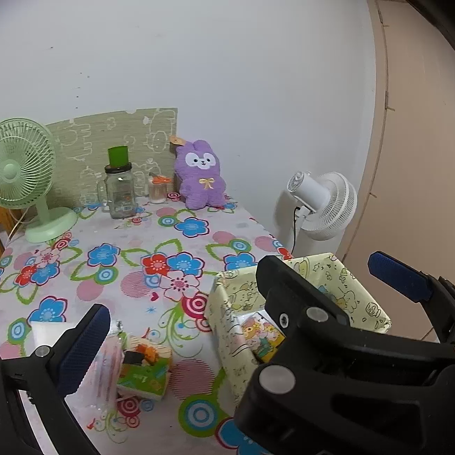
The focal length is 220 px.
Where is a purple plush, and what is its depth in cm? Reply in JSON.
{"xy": [198, 166], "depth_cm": 57.9}
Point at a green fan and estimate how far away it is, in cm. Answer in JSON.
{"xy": [27, 146], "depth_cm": 29.9}
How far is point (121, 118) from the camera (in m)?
0.524
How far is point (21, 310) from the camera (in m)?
0.282
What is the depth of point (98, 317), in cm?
9.7
